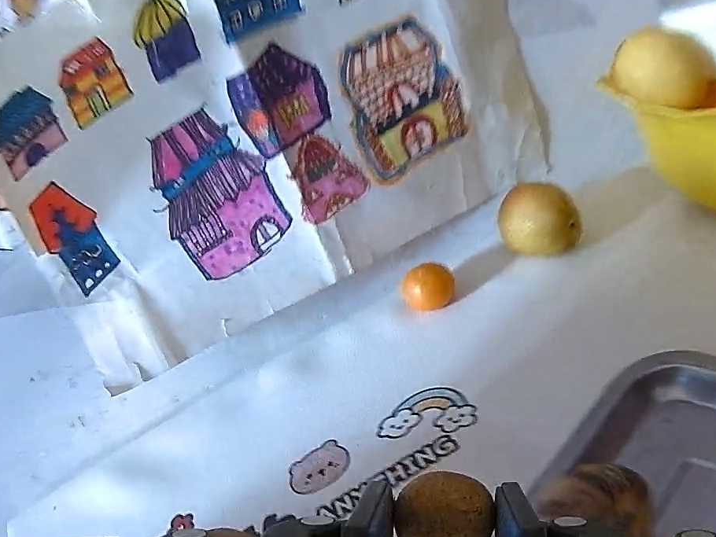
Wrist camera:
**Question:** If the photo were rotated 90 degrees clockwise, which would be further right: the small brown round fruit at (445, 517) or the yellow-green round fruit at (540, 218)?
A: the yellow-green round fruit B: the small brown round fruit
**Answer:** A

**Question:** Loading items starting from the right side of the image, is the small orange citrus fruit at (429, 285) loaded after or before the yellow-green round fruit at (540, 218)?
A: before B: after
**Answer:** B

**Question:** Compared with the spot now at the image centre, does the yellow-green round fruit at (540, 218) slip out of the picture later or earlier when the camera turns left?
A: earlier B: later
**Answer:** A

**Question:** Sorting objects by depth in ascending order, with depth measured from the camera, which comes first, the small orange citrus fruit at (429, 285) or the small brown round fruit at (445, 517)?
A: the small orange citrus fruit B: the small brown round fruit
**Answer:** B

